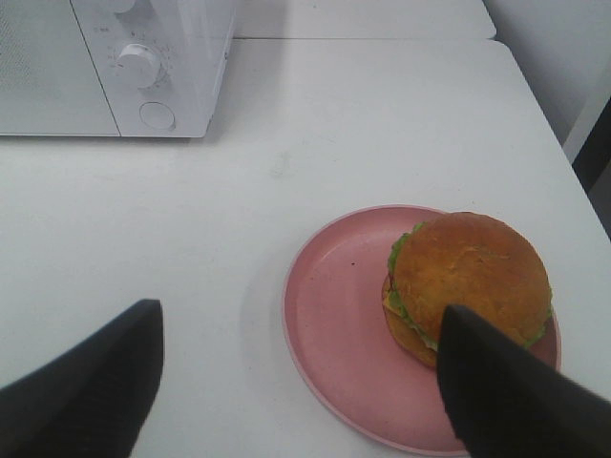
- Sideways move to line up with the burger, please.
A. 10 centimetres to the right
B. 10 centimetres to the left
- A
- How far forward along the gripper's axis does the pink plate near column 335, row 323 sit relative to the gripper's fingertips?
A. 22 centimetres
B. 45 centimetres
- A
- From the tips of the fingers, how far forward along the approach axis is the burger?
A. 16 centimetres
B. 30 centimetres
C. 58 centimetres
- A
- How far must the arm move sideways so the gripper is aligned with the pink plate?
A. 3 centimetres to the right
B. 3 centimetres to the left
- A
